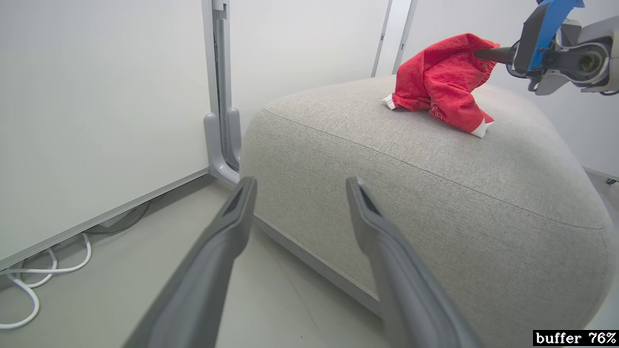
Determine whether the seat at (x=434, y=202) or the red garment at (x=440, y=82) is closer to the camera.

seat

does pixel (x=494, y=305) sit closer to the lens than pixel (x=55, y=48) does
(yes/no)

yes

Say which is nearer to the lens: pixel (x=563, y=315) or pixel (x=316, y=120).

pixel (x=563, y=315)

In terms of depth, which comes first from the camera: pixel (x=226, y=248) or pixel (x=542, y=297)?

pixel (x=226, y=248)

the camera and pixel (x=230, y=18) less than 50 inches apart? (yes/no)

yes

